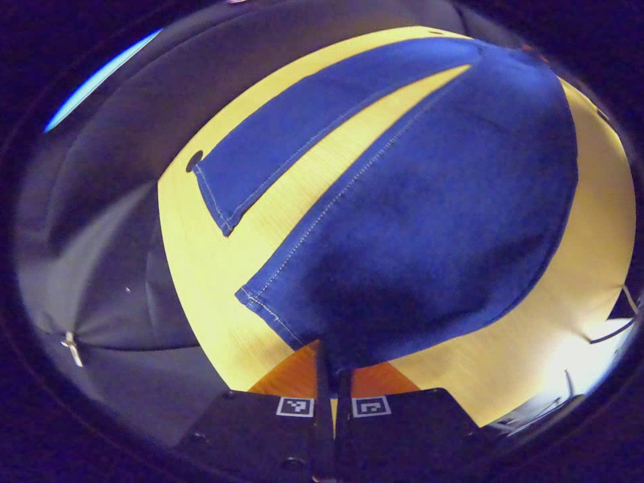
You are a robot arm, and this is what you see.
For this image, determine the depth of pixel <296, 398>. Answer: 63mm
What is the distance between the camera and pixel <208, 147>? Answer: 275mm
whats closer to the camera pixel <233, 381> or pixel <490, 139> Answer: pixel <490, 139>
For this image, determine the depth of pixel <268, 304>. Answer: 166mm
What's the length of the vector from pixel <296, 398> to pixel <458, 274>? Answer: 124mm
